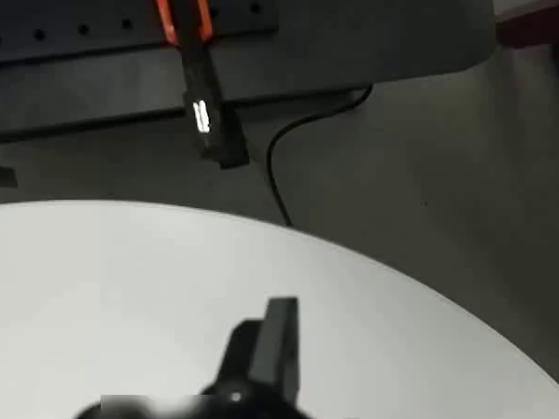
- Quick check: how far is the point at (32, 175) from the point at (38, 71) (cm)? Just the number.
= 85.8
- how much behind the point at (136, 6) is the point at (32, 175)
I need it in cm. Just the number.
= 82.3
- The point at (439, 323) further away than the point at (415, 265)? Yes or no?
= no
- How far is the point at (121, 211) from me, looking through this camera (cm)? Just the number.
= 48.8
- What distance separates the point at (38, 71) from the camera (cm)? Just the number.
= 49.2
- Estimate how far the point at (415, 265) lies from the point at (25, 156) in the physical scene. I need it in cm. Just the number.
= 76.3
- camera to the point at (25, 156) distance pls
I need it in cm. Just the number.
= 130.1
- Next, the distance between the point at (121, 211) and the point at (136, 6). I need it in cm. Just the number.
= 13.8
